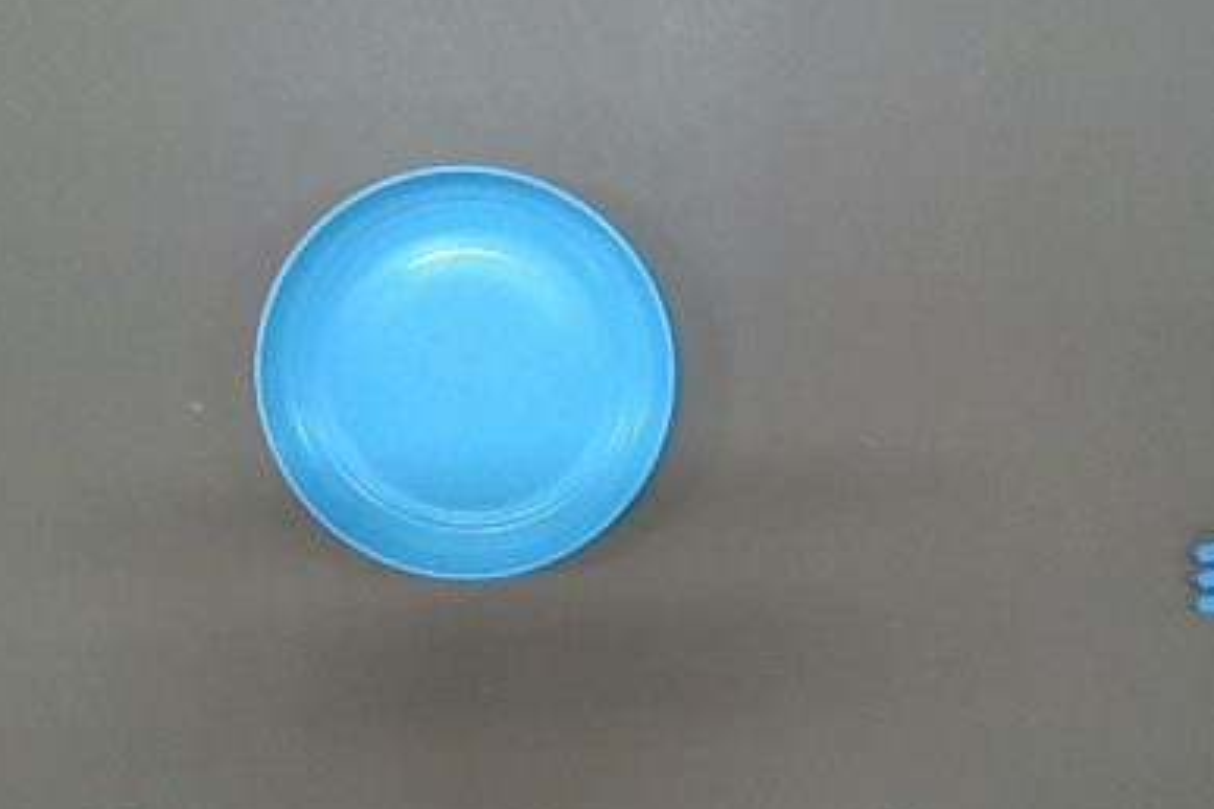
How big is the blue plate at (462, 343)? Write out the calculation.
Physical size ≈ 19.8 cm
Edge pixels: (317, 224), (612, 519)
Apparent size = √((612 − 317)² + (519 − 224)²) = 417 px
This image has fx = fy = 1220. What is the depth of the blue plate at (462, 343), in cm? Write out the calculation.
Depth = focal length × physical size ÷ apparent size = 1220 × 19.8 ÷ 417 = 57.9 cm
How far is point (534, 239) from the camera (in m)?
0.581
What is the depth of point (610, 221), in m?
0.591
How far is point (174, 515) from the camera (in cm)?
60.4
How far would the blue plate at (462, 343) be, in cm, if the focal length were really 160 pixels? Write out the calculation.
Depth = focal length × physical size ÷ apparent size = 160 × 19.8 ÷ 417 = 7.6 cm
